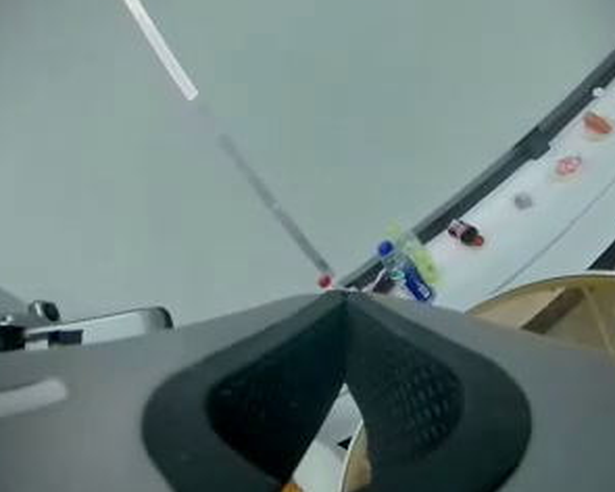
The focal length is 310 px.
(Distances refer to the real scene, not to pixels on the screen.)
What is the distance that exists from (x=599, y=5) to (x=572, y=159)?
2.181ft

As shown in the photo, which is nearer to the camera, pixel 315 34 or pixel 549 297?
pixel 549 297

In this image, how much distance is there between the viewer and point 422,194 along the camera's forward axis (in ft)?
3.095

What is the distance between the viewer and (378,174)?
3.042ft

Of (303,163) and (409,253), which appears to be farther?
(303,163)

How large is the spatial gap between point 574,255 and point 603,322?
45.5 centimetres

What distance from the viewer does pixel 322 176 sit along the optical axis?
942mm

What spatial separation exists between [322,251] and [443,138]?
0.526m

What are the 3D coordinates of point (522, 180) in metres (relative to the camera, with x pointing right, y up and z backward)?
(0.708, 0.178, -0.887)

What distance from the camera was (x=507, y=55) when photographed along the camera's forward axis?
0.749 meters

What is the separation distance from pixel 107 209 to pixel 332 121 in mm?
843

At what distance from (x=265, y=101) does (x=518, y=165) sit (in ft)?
2.968

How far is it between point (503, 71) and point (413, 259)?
668mm

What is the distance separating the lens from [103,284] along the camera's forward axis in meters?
1.166

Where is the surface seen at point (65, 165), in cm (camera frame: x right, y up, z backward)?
(-89.4, 22.9, -100.7)

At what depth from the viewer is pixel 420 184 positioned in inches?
36.65

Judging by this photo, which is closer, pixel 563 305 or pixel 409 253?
pixel 563 305

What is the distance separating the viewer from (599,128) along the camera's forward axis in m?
0.704

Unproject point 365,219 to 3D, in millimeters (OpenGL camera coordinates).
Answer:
(182, 78, -985)

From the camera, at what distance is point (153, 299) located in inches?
45.70

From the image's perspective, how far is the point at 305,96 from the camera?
0.855m
